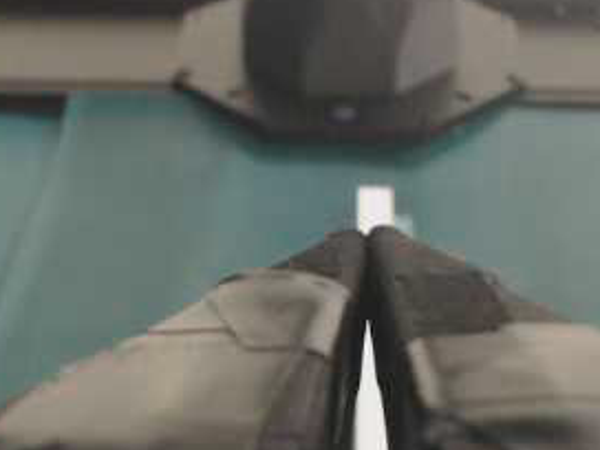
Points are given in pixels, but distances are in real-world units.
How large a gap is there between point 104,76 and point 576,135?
11.21 inches

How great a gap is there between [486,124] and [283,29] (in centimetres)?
12.6

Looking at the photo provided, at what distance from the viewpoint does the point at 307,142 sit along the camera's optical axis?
76.2cm

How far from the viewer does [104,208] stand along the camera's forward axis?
2.328 ft

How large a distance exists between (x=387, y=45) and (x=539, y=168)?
105mm

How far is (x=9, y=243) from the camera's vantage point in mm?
699

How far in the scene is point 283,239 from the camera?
2.246 ft

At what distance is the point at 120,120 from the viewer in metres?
0.790

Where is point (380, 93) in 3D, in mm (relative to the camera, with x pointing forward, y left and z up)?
(770, -44, 72)

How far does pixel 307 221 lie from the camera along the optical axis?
27.43 inches

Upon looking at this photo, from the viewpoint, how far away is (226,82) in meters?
0.800

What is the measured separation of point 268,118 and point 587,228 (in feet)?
0.610

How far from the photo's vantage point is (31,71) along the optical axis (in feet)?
2.811

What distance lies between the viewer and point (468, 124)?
2.567ft

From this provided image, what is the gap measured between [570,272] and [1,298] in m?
0.264

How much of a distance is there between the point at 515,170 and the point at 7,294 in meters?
0.271

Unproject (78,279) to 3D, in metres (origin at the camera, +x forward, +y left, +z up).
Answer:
(0.657, 0.102, -0.025)

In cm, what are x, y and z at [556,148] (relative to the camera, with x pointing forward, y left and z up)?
(76.1, -14.0, 4.2)
